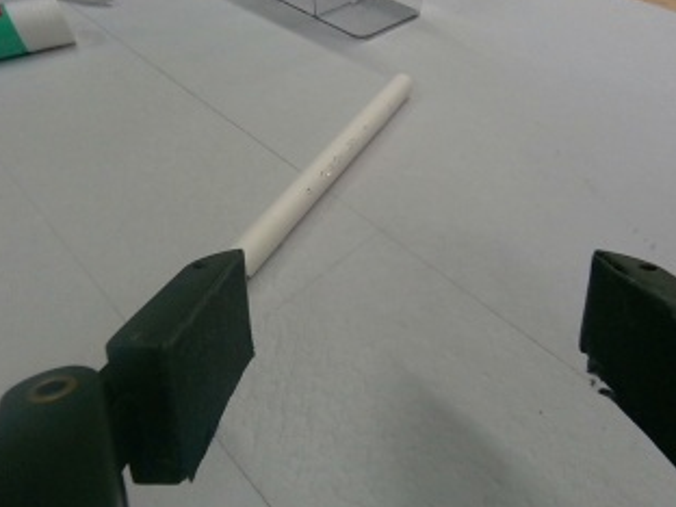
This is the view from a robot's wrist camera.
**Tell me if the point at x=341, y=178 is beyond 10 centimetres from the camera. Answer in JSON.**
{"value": true}

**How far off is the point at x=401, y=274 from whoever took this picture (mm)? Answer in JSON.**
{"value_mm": 174}

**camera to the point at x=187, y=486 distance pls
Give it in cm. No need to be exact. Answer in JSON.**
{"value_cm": 13}

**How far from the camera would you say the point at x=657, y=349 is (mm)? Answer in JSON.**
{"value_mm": 74}

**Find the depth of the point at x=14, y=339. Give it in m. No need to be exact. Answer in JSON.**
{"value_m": 0.16}

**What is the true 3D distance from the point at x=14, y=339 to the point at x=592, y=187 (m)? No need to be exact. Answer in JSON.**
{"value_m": 0.23}

